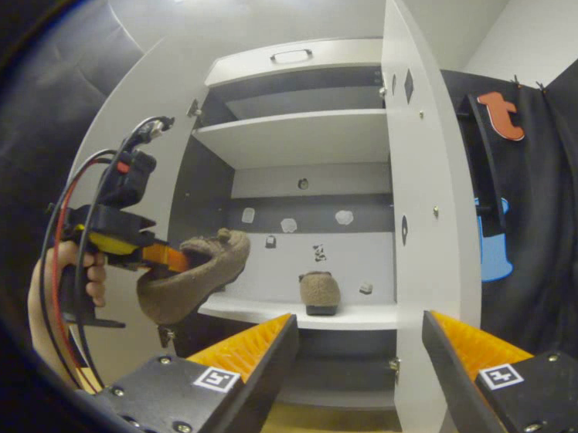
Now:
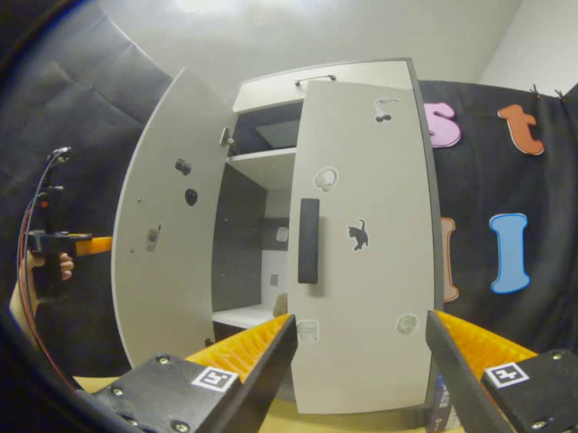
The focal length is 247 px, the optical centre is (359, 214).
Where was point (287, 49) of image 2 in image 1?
[269, 38]
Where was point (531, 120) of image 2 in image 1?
[511, 108]
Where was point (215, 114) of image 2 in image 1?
[185, 87]
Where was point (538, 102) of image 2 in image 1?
[519, 91]
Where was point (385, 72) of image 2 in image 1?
[362, 48]
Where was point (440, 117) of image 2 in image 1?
hidden
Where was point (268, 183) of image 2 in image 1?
[237, 161]
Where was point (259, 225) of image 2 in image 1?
[224, 205]
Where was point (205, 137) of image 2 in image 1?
[172, 108]
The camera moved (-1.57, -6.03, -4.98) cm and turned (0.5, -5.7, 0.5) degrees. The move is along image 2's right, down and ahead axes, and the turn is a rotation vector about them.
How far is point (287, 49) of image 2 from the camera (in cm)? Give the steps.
In image 1: (269, 38)
Lens distortion: too large to triangulate
Depth ≈ 152.6 cm
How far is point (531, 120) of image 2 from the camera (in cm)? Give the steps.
In image 1: (511, 108)
Lens distortion: too large to triangulate
Depth ≈ 82.5 cm
